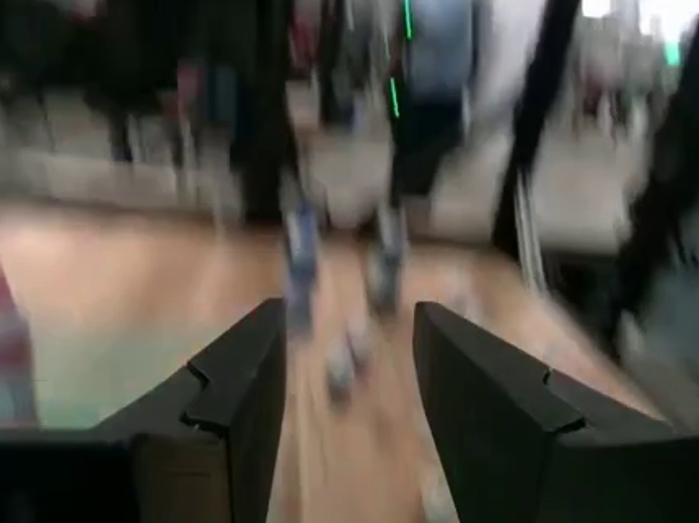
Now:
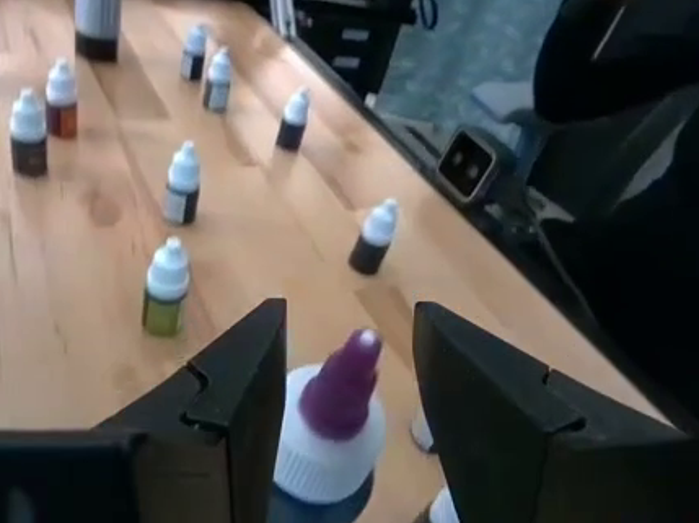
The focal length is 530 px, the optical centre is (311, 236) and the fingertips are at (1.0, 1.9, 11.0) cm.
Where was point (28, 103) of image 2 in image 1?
[339, 349]
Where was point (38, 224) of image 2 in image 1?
[341, 446]
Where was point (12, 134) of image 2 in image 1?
[328, 374]
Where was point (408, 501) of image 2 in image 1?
out of view
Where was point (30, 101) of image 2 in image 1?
[340, 348]
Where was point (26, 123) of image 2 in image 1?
[338, 364]
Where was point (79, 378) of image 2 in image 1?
out of view
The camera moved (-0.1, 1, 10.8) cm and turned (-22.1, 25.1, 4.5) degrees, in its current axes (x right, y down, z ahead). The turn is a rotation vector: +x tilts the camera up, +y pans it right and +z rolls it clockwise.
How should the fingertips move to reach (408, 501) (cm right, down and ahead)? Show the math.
Same point in image 1: out of view, so can't triangulate
Estimated depth ~ 20.8 cm
Right of the camera = (x - centre x) * depth / focal length = (408 - 311) * 20.8 / 530 = 3.8 cm
Down from the camera = (y - centre y) * depth / focal length = (501 - 236) * 20.8 / 530 = 10.4 cm
From the fingertips = (right, down, depth) - fingertips = (3.8, 10.4, 20.8) - (1.0, 1.9, 11.0) = (2.8, 8.5, 9.8) cm
Between the fingers? no
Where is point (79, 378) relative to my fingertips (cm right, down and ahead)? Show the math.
Same point in image 1: out of view, so can't triangulate
Estimated depth ~ 21.1 cm
Right of the camera = (x - centre x) * depth / focal length = (79 - 311) * 21.1 / 530 = -9.2 cm
Down from the camera = (y - centre y) * depth / focal length = (378 - 236) * 21.1 / 530 = 5.7 cm
From the fingertips = (right, down, depth) - fingertips = (-9.2, 5.7, 21.1) - (1.0, 1.9, 11.0) = (-10.2, 3.8, 10.1) cm
Between the fingers? no
